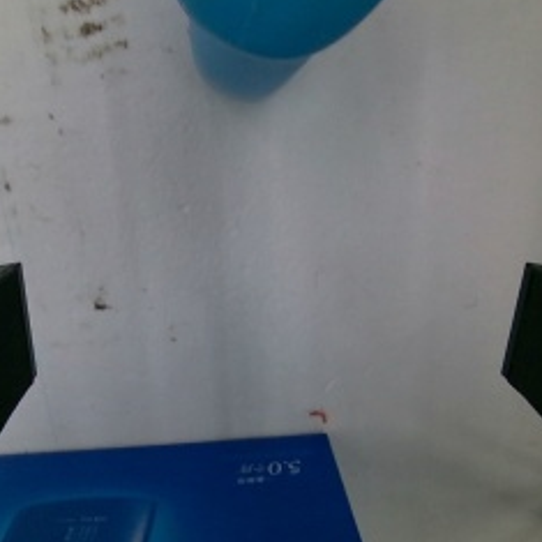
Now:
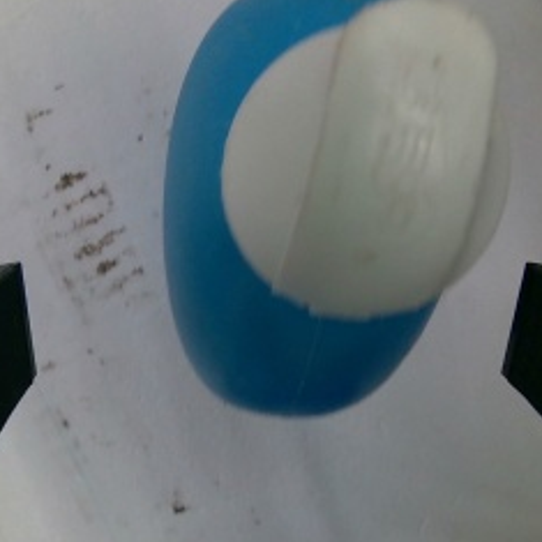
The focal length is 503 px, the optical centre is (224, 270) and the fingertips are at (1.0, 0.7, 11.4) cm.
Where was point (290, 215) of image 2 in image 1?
out of view
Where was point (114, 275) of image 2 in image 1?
[96, 41]
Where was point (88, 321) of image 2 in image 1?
[57, 83]
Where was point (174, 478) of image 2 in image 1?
[103, 274]
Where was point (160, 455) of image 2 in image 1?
[95, 246]
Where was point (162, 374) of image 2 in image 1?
[118, 162]
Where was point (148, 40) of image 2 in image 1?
out of view
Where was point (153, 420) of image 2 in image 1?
[97, 208]
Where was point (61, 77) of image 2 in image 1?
out of view
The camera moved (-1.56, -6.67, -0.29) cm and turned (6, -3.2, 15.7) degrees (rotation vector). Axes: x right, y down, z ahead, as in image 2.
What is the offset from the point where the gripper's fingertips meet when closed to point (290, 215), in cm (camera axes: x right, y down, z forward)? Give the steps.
In image 1: out of view, so can't triangulate
Estimated depth: about 11.9 cm
Right of the camera = (x - centre x) * depth / focal length = (290 - 224) * 11.9 / 503 = 1.6 cm
Down from the camera = (y - centre y) * depth / focal length = (215 - 270) * 11.9 / 503 = -1.3 cm
From the fingertips = (right, down, depth) - fingertips = (1.6, -1.3, 11.9) - (1.0, 0.7, 11.4) = (0.6, -2.0, 0.5) cm
Between the fingers? maybe
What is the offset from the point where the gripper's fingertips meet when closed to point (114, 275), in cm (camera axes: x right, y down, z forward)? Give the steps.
In image 1: (96, 41)
Lens distortion: small
Without the rotation = (96, 41) rotated by (-6, 3.2, -15.7) degrees = (82, 141)
Parallax in y = 141 - 275 = -134 px
Pixels from centre = 141 - 270 = -129 px
Depth = (focal length * move down - pixels from centre * move ahead) / parallax = (503 * (-6.67) - (-129) * (-0.29)) / (-134) = (-3355.01 - 37.41) / (-134) = -3392.42 / (-134) = 25.3 cm
Right of the camera = (x - centre x) * depth / focal length = (114 - 224) * 25.3 / 503 = -5.5 cm
Down from the camera = (y - centre y) * depth / focal length = (275 - 270) * 25.3 / 503 = 0.3 cm
From the fingertips = (right, down, depth) - fingertips = (-5.5, 0.3, 25.3) - (1.0, 0.7, 11.4) = (-6.5, -0.4, 13.9) cm
Between the fingers? no
